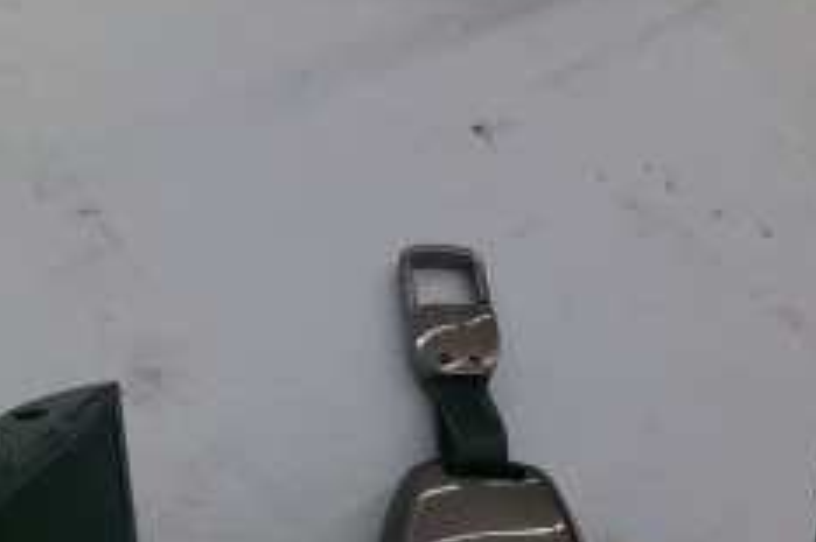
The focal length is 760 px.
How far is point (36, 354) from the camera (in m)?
0.17
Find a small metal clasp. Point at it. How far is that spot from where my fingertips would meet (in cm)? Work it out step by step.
Where the fingertips would meet: at (464, 428), depth ≈ 11.4 cm
Small metal clasp: at (453, 330), depth ≈ 17.8 cm
Forward = object depth − fingertip depth = 17.8 − 11.4 = 6.4 cm
Right of the fingertips ≈ 0.3 cm
Down from the fingertips ≈ -1.9 cm
Distance = √(forward² + right² + down²) = √(6.4² + 0.3² + (-1.9)²) = 6.7 cm
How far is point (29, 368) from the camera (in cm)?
16.7
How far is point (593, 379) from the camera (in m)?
0.18
